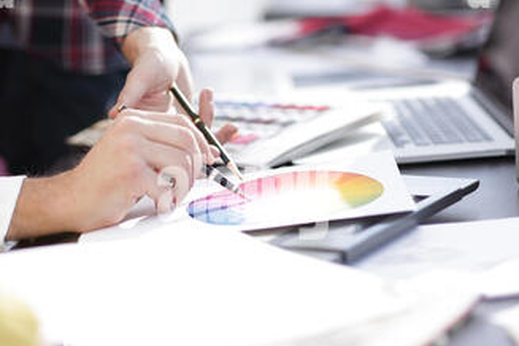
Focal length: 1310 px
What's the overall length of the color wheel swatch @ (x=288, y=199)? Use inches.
About 6.1 in.

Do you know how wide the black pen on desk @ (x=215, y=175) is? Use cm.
About 0.8 cm.

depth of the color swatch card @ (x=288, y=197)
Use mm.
About 1036 mm.

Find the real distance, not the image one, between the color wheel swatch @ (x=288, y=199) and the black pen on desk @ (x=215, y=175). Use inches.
About 2.9 in.

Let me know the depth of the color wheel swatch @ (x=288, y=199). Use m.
About 1.033 m.

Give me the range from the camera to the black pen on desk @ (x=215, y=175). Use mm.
About 1073 mm.

